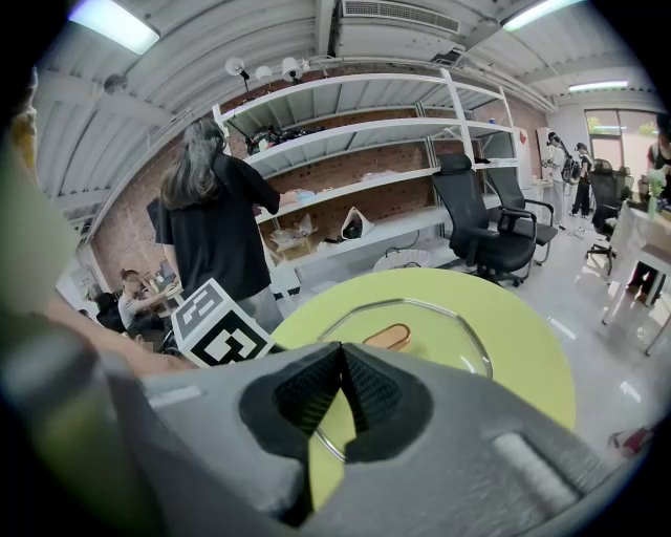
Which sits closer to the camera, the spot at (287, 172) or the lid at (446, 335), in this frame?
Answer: the lid at (446, 335)
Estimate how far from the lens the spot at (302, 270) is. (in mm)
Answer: about 1955 millimetres
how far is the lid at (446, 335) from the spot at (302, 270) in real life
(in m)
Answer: about 1.829 metres
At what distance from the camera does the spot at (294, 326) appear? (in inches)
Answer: about 15.6 inches
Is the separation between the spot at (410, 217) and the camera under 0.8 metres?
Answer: nope
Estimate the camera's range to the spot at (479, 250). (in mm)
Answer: about 860 millimetres
